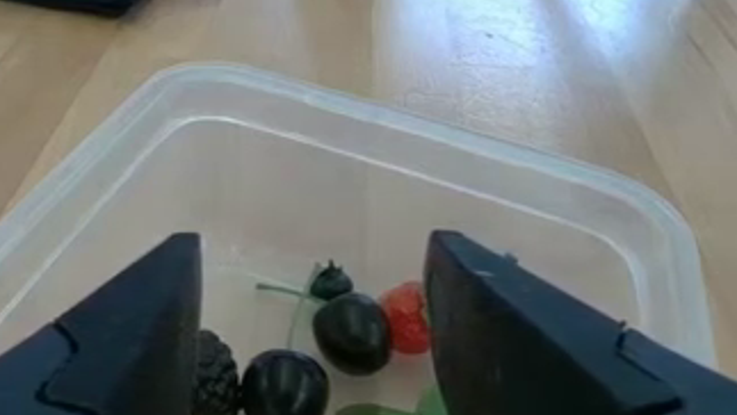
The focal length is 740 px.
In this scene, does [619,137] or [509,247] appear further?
[619,137]

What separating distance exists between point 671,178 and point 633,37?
162 mm

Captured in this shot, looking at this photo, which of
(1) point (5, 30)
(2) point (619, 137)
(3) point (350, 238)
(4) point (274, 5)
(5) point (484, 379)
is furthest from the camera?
(4) point (274, 5)

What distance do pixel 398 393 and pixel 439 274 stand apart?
0.159 meters

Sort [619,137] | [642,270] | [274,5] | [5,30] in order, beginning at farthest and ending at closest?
[274,5], [619,137], [5,30], [642,270]

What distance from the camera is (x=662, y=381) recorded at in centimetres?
6.9

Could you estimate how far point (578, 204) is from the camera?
250mm

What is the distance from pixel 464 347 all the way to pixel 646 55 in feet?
1.462

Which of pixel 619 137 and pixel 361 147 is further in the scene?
pixel 619 137

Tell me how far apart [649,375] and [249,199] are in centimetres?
21.8

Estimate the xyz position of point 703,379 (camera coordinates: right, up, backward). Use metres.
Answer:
(0.028, -0.015, -0.070)

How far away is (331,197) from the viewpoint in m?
0.270

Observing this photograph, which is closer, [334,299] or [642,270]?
[642,270]

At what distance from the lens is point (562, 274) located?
0.852 feet

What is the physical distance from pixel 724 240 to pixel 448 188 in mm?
163

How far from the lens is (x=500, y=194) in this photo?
25.5 cm

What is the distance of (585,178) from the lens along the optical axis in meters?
0.248

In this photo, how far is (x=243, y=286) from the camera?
26.9 centimetres

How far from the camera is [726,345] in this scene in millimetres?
302

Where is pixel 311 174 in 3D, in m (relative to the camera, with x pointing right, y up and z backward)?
(-0.021, 0.012, -0.264)

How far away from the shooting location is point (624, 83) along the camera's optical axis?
45.7 centimetres

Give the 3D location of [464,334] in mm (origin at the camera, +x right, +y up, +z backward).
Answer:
(11, -15, -93)

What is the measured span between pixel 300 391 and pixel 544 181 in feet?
0.338
